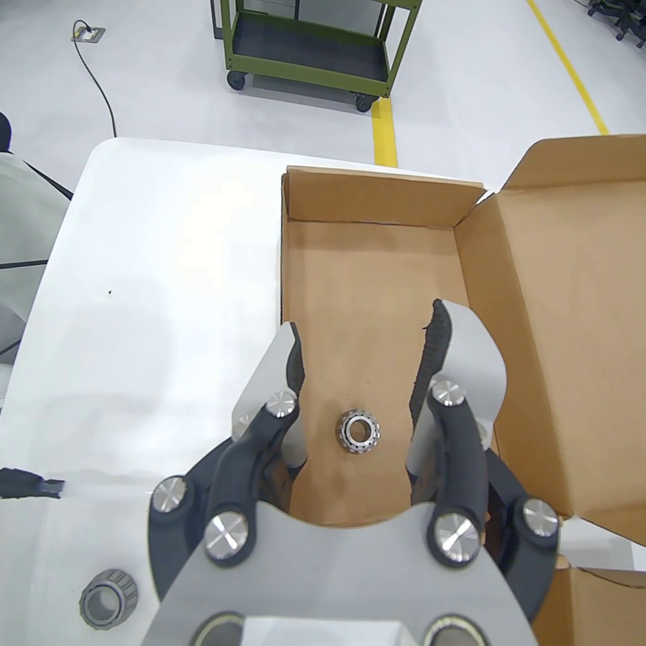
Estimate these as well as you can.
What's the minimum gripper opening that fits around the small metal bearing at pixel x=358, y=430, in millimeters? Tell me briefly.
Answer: Around 36 millimeters, I'd say.
